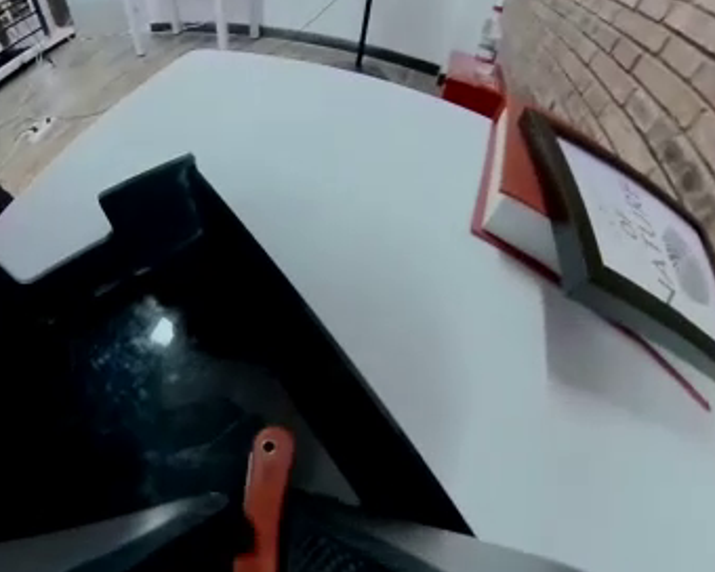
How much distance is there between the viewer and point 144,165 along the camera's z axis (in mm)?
176

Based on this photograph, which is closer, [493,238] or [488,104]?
[493,238]

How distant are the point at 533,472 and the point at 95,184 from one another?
29.8cm

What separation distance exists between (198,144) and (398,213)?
14.1cm

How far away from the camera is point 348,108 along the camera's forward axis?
253mm

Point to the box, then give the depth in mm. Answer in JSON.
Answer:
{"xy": [108, 379], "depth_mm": 107}

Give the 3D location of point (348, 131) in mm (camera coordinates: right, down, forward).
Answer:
(-3, -115, 234)

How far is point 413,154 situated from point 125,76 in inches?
85.80

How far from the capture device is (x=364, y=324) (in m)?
0.152

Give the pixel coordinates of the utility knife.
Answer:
(261, 497)

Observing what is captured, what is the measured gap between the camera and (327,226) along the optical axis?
0.586ft

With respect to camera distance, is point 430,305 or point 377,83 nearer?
point 430,305

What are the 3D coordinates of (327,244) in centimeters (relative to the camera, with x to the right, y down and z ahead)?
(-1.6, -2.2, 17.1)

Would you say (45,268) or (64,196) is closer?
(45,268)

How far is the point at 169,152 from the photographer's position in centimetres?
18.6

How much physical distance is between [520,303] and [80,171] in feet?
0.960

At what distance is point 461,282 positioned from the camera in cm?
18.0

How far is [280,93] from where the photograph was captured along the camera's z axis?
9.78 inches

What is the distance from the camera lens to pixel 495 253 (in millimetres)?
199
